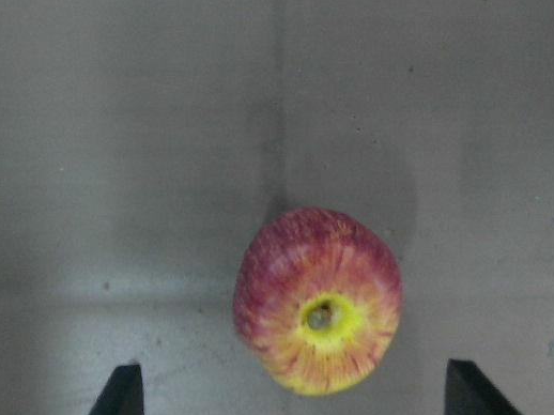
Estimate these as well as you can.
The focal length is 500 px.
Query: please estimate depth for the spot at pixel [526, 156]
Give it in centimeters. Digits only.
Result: 23.9
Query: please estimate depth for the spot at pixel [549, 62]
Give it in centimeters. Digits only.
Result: 23.7
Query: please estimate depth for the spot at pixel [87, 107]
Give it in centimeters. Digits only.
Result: 22.8
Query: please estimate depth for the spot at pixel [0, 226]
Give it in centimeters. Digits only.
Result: 23.1
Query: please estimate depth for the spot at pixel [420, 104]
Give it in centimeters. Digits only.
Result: 23.5
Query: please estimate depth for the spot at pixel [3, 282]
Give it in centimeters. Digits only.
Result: 23.3
